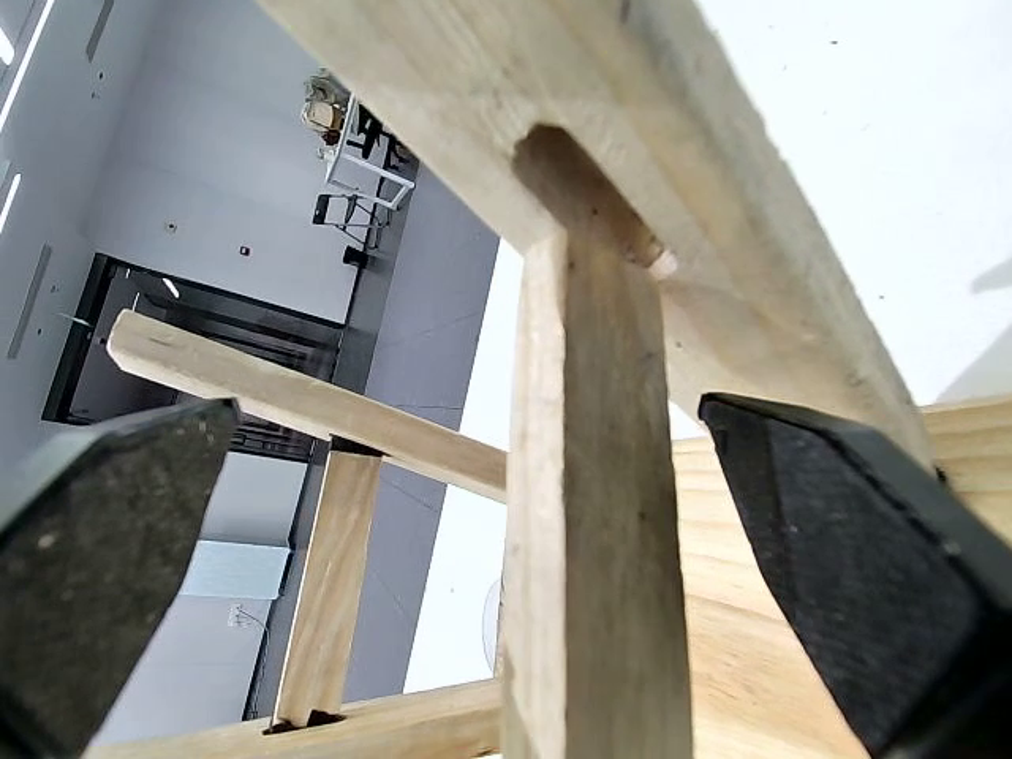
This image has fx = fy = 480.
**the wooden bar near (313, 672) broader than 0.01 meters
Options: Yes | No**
Yes

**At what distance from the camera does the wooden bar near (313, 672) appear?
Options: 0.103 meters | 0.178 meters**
0.178 meters

